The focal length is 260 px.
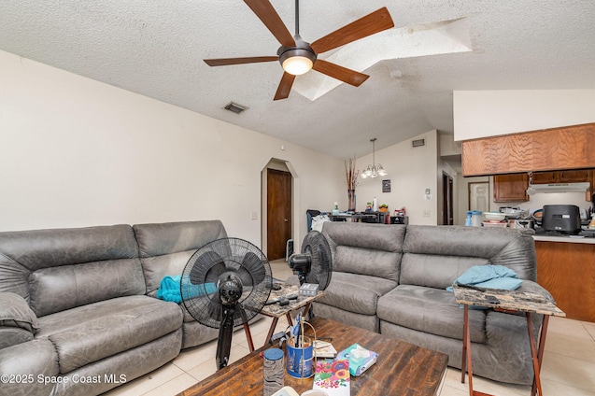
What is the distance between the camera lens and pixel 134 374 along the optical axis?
1.80m

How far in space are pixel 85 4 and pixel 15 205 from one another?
1.66 metres

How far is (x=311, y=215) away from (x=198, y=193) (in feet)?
8.24

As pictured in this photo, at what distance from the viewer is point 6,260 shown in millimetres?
1843

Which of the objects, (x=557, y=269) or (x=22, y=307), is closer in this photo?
(x=22, y=307)

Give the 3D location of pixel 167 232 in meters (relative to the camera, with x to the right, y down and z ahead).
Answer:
(-1.36, 0.36, 2.76)

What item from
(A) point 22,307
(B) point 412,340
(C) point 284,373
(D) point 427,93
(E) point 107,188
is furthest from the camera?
(D) point 427,93

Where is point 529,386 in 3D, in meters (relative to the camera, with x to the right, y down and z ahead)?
(1.58, 1.29, 1.80)

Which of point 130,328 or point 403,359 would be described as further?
point 130,328

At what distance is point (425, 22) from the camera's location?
7.31 feet

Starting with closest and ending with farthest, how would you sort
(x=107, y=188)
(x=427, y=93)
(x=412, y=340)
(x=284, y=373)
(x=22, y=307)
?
(x=284, y=373) < (x=22, y=307) < (x=412, y=340) < (x=107, y=188) < (x=427, y=93)

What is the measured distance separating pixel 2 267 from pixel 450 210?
8294mm

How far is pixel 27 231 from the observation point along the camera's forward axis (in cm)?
204

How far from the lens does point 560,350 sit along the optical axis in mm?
2225

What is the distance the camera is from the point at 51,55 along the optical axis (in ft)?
7.26

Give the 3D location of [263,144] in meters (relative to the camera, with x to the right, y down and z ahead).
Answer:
(-0.56, -0.89, 4.40)

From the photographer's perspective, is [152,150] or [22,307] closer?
[22,307]

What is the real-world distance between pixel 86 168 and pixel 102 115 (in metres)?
0.56

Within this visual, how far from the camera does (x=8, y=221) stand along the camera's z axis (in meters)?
2.13

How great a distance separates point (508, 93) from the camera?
325 centimetres

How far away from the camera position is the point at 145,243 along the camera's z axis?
2571mm

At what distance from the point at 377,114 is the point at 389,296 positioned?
3.11 metres

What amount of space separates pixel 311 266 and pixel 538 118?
10.9 feet
